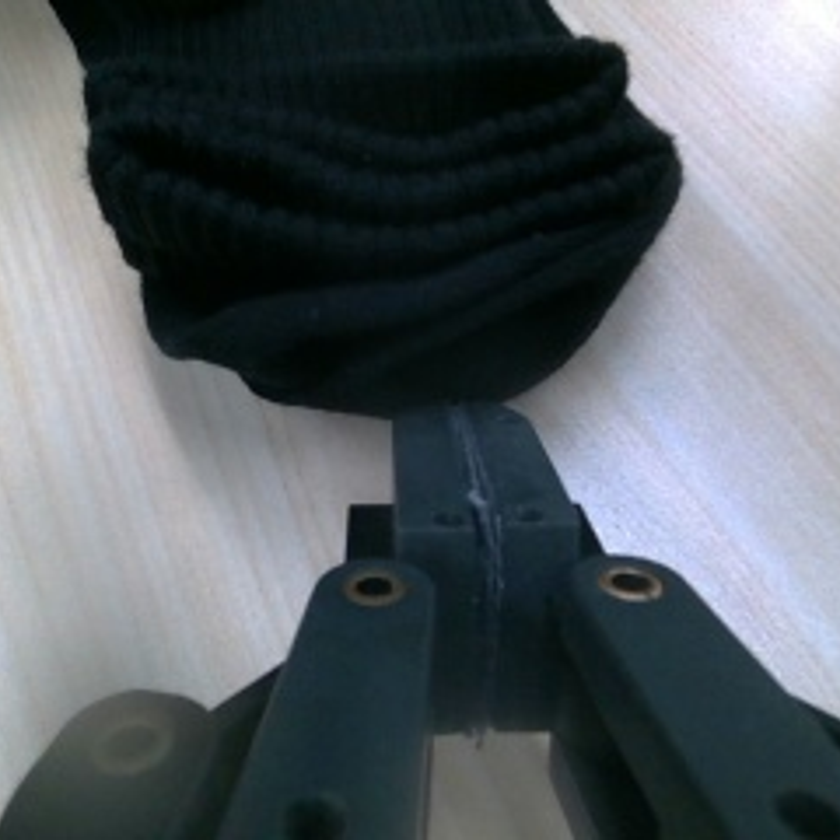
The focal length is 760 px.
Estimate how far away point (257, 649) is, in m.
0.109
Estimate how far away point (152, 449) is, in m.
0.124
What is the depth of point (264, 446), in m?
0.122
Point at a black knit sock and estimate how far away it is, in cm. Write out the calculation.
Pixel: (386, 176)
Edges: (103, 206), (670, 206)
Apparent span = 670 - 103 = 567 px
Physical span ≈ 7.7 cm
Distance = focal length * physical span / apparent span = 760 * 7.7 / 567 = 10.3 cm
